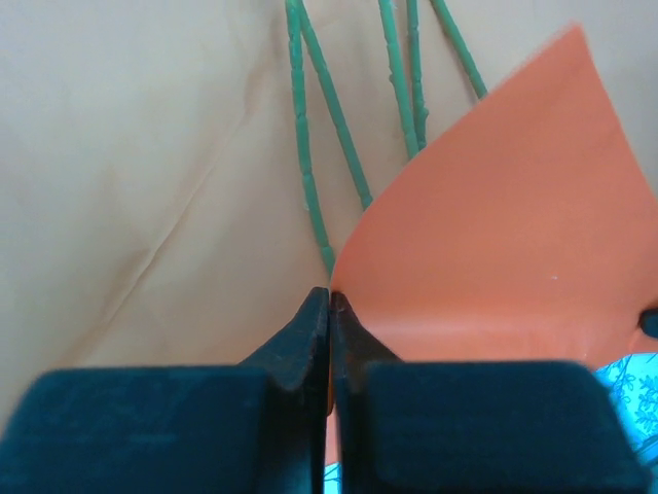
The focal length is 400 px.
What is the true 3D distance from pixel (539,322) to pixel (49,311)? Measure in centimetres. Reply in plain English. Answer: Straight line: 21.3 cm.
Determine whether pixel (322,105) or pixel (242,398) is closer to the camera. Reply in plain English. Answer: Pixel (242,398) sits closer.
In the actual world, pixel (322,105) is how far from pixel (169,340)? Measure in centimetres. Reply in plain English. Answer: My estimate is 11.8 cm.
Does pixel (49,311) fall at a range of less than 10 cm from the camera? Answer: no
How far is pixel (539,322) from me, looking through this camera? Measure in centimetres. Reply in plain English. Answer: It's about 19.4 cm away.
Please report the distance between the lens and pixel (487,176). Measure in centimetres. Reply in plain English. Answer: About 17.2 cm.
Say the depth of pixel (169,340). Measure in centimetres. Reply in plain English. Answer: Roughly 16.1 cm.
